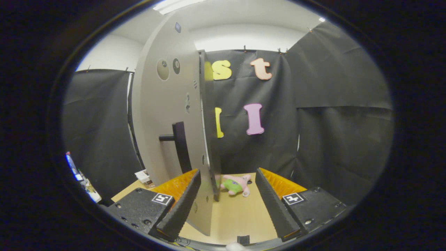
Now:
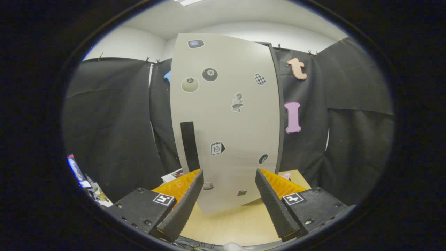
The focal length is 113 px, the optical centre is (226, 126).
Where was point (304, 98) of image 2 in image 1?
[267, 99]
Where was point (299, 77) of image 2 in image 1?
[262, 77]
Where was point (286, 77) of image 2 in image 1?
[248, 78]
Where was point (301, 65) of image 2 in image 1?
[266, 64]
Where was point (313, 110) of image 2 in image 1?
[278, 110]
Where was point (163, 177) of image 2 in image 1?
[136, 175]
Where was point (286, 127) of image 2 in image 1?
[246, 129]
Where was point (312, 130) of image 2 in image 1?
[279, 132]
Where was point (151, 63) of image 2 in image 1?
[130, 72]
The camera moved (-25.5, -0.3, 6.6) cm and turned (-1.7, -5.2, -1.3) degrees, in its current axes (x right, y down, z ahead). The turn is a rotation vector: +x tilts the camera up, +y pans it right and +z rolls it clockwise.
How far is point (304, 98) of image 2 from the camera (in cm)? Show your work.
In image 1: (267, 99)
Lens distortion: too large to triangulate
Depth ≈ 79.4 cm
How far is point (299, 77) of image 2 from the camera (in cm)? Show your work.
In image 1: (262, 77)
Lens distortion: too large to triangulate
Depth ≈ 76.6 cm
